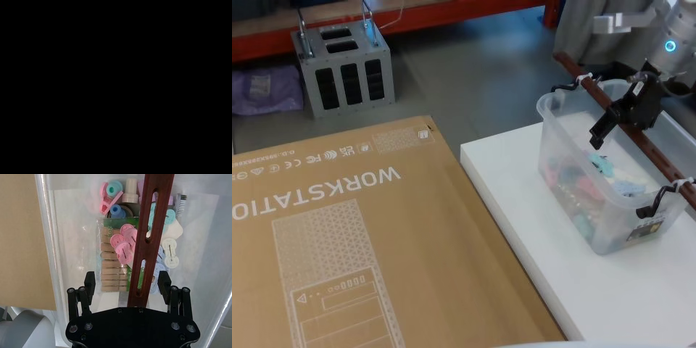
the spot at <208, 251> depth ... 29.3 cm
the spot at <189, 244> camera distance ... 29.0 cm
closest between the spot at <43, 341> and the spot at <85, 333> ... the spot at <85, 333>
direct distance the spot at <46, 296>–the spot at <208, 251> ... 43.9 cm
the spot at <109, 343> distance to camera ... 9.9 cm
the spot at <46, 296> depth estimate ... 44.3 cm
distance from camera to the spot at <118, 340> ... 10.0 cm
